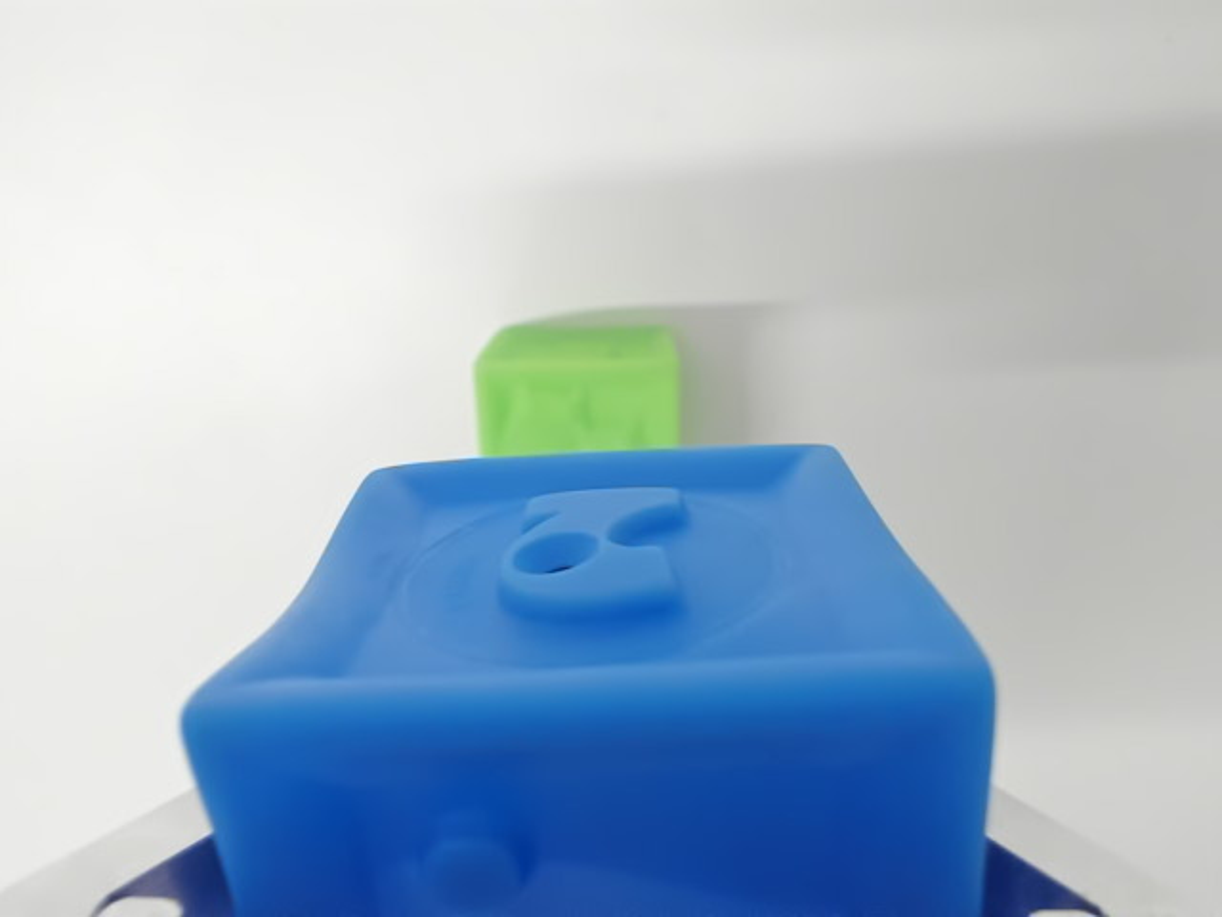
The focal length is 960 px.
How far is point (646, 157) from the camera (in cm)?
28.5
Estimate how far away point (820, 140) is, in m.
0.28
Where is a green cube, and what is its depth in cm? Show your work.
Position in the image: (558, 390)
Opposite edges: (478, 389), (678, 389)
Apparent size = 678 − 478 = 200 px
True size ≈ 5.2 cm
Distance = focal length × true size / apparent size = 960 × 5.2 / 200 = 25.0 cm
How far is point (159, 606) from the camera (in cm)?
32.7
